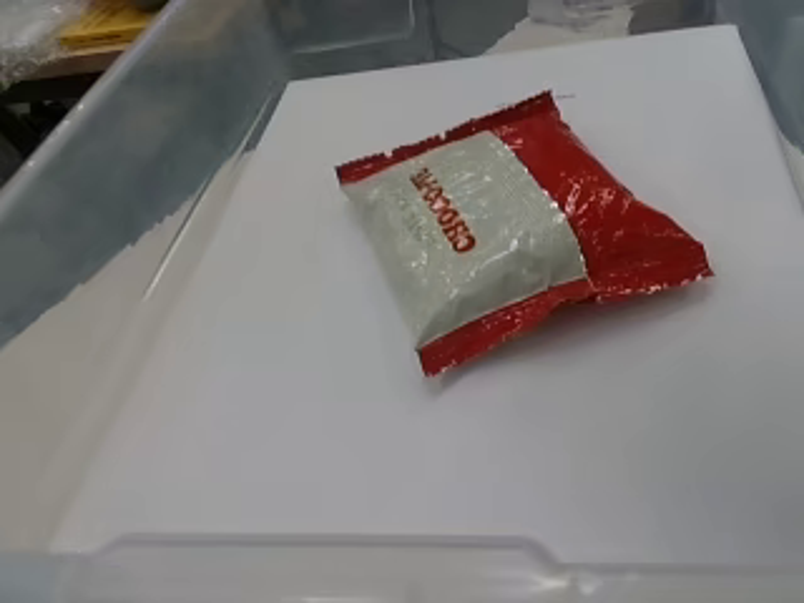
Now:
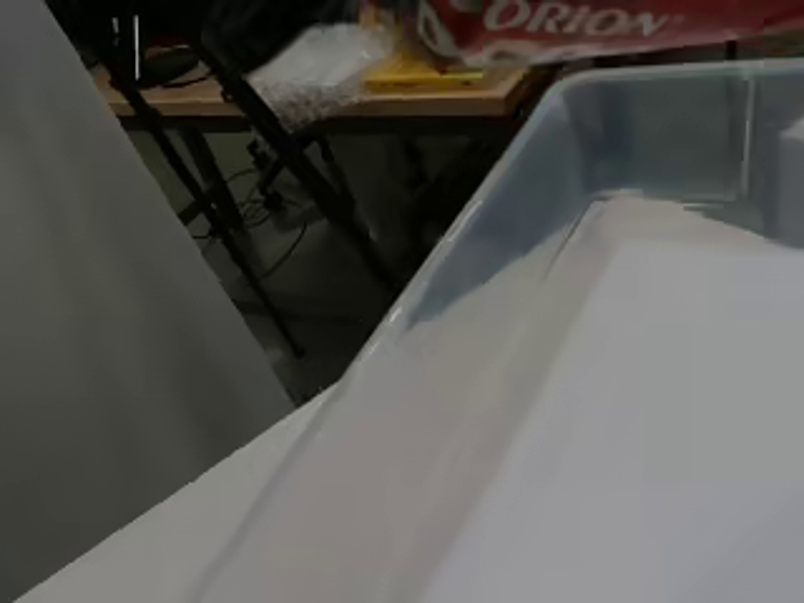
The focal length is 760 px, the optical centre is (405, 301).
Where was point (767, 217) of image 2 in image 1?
[436, 47]
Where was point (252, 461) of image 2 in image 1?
out of view
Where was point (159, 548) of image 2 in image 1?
out of view
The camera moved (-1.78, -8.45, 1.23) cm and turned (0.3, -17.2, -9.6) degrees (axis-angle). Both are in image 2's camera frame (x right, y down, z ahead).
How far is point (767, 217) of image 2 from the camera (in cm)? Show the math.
Match in image 1: (436, 47)
Lens distortion: small
Corrected for the turn = (436, 47) rotated by (-0.3, 17.2, 9.6) degrees = (719, 63)
Disparity in y = 63 − 217 = -154 px
Pixels from centre = 63 − 301 = -238 px
Depth = (focal length × move down − pixels from centre × move ahead) ÷ disparity = (760 × (-8.45) − (-238) × 1.23) ÷ (-154) = (-6422 − (-292.74)) ÷ (-154) = -6129.26 ÷ (-154) = 39.8 cm
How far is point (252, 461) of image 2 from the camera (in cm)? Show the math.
Match in image 1: out of view, so can't triangulate
Depth ≈ 55.8 cm
